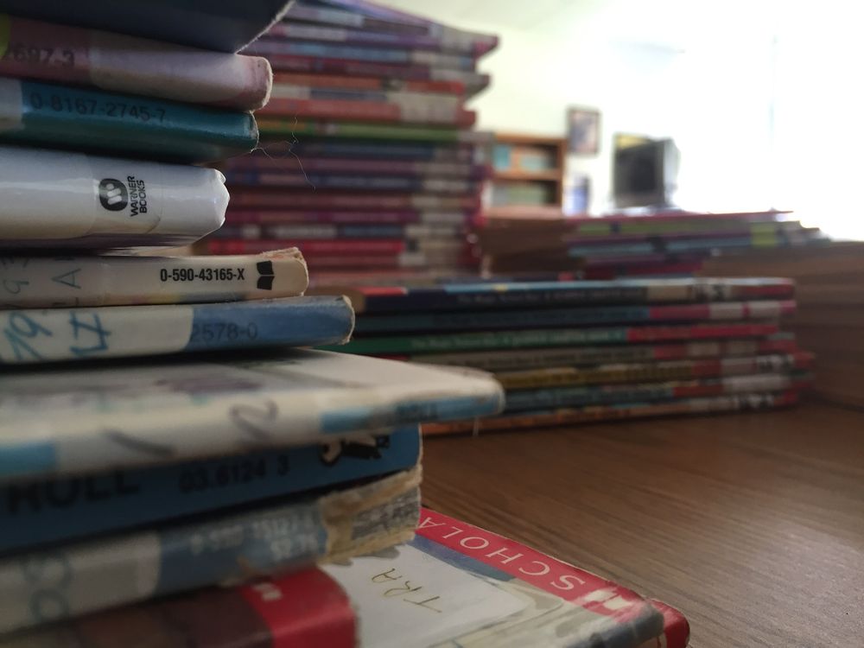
The length of the book stack on table near (596, 344) is about 18.8 cm.
distance from the book cover near (562, 295) to the book stack on table near (596, 344) is roughly 2.6 cm
